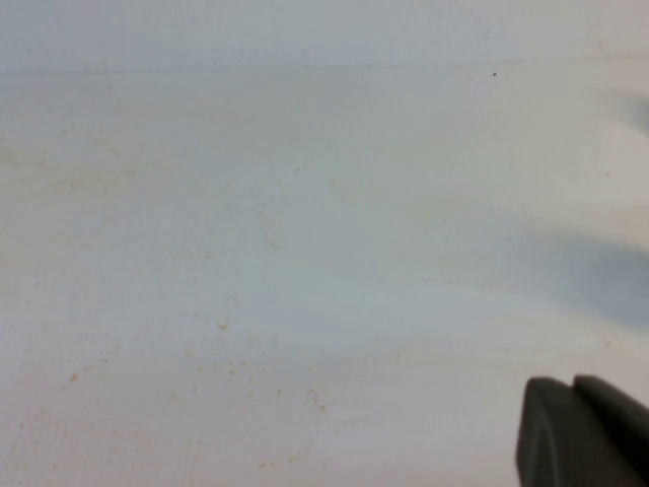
How much farther into the scene does the point at (32, 282) lie than the point at (102, 445)?
Answer: My estimate is 7.1 cm.
How much farther into the scene does the point at (280, 73) lie than the point at (231, 463)?
Answer: My estimate is 24.7 cm.
Based on this photo, what's the distance between the point at (231, 463) and the point at (32, 282)?
Answer: My estimate is 15.5 cm.
Not the pixel distance, the real one: how far is the point at (565, 314) from the point at (102, 445)?
Answer: approx 21.4 cm
the depth at the point at (329, 378)?
Answer: Close to 27.0 cm.
